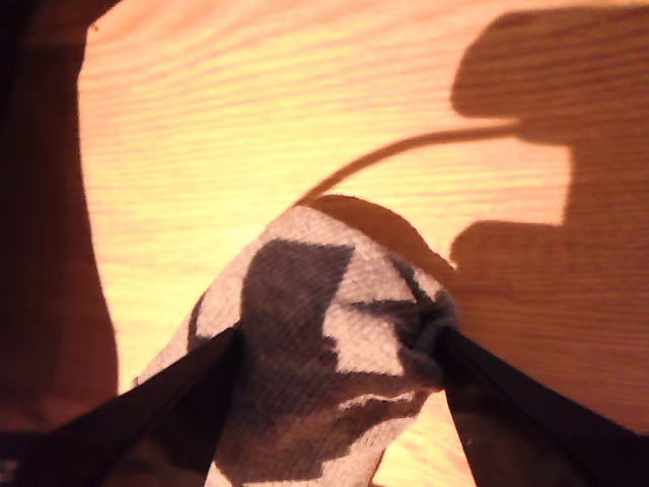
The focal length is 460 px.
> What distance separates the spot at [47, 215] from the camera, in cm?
17.6 centimetres
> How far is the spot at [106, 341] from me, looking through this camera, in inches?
6.8 inches
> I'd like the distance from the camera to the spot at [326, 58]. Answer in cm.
15.0 centimetres
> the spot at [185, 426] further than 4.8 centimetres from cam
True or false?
true
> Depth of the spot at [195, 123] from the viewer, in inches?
6.3 inches
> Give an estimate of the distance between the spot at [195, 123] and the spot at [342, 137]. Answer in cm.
5.3 centimetres
